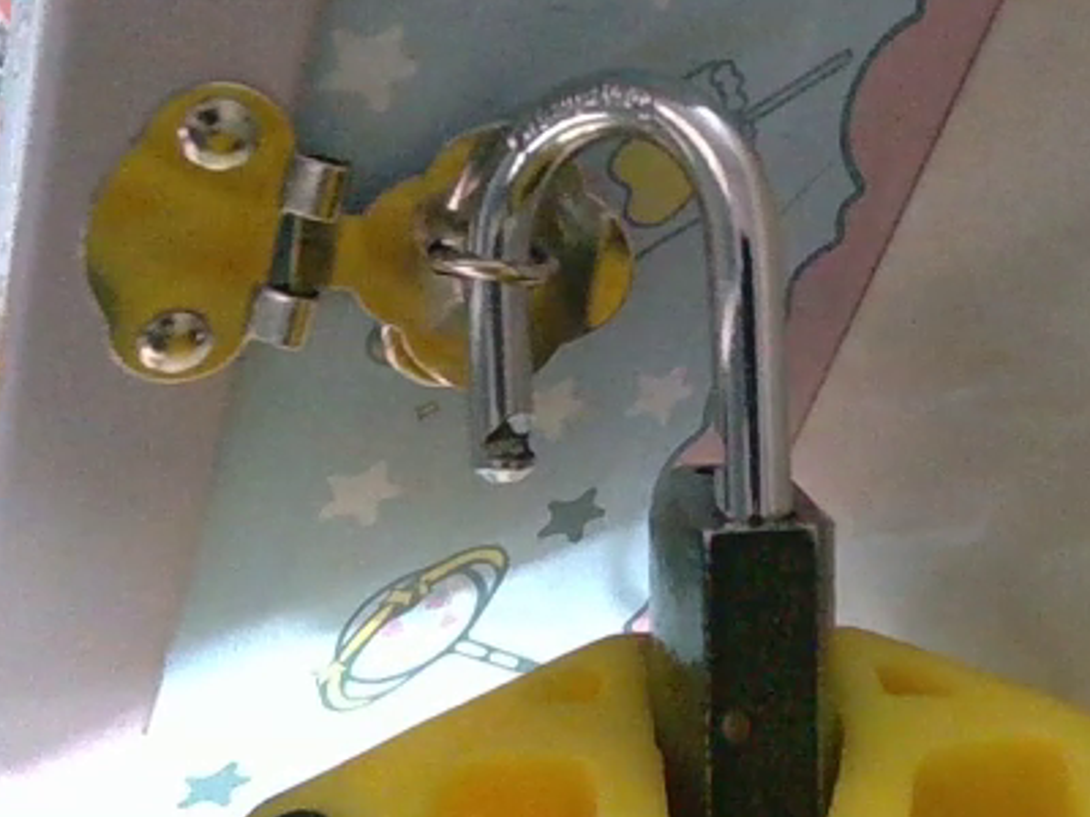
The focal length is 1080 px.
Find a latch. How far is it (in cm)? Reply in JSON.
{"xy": [222, 238], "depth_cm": 7.7}
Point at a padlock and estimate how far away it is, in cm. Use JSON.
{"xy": [742, 573], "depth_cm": 7.2}
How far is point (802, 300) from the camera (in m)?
0.109
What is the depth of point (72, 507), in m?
0.086
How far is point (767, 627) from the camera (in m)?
0.072
